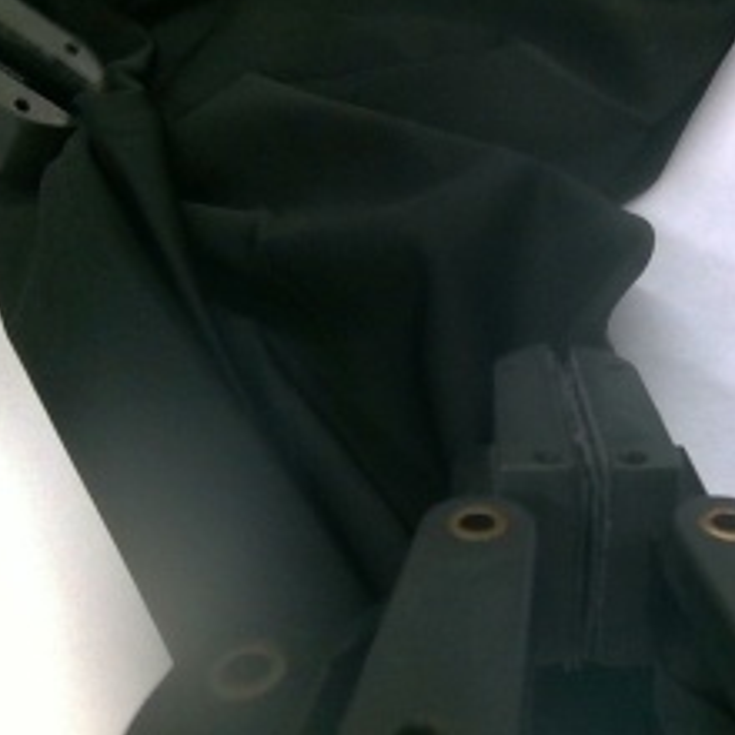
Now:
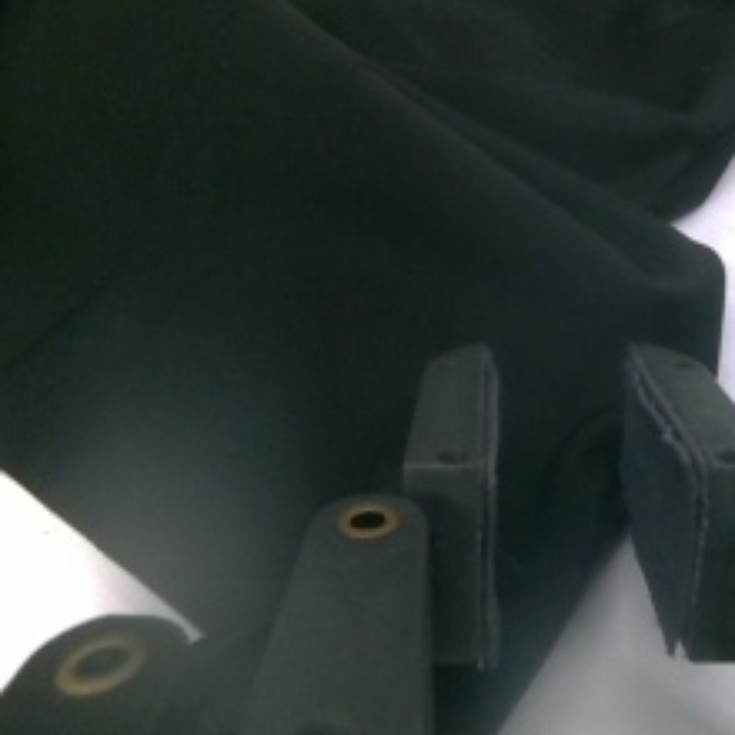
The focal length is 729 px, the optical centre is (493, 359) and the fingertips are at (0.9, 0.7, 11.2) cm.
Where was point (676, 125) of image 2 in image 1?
[626, 117]
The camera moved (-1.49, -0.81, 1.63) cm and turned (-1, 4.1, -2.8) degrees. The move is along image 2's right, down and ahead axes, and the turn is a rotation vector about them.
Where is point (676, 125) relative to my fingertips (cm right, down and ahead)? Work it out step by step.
Match in image 1: (626, 117)
Lens distortion: small
With the camera's turn undone = (626, 117) rotated by (1, -4.1, 2.8) degrees = (585, 111)
Shift in x = 585 − 676 = -91 px
Pixels from centre = 585 − 493 = 92 px
Depth = (focal length × move right − pixels from centre × move ahead) ÷ shift = (729 × (-1.49) − 92 × 1.63) ÷ (-91) = (-1086.21 − 149.96) ÷ (-91) = -1236.17 ÷ (-91) = 13.6 cm
Right of the camera = (x − centre x) × depth ÷ focal length = (676 − 493) × 13.6 ÷ 729 = 3.4 cm
Down from the camera = (y − centre y) × depth ÷ focal length = (125 − 359) × 13.6 ÷ 729 = -4.4 cm
Offset = (right, down, depth) − fingertips = (3.4, -4.4, 13.6) − (0.9, 0.7, 11.2) = (2.5, -5.1, 2.4) cm
Between the fingers? no
